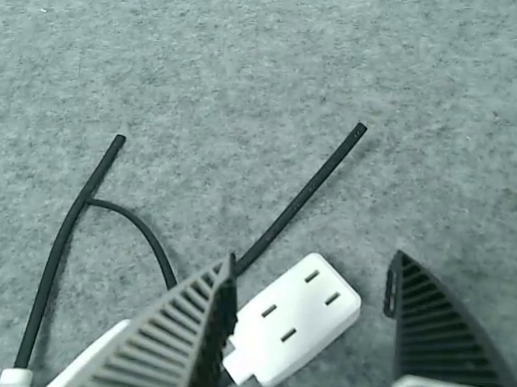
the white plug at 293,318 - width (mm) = 32
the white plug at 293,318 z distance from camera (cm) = 17.4
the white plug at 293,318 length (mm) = 57
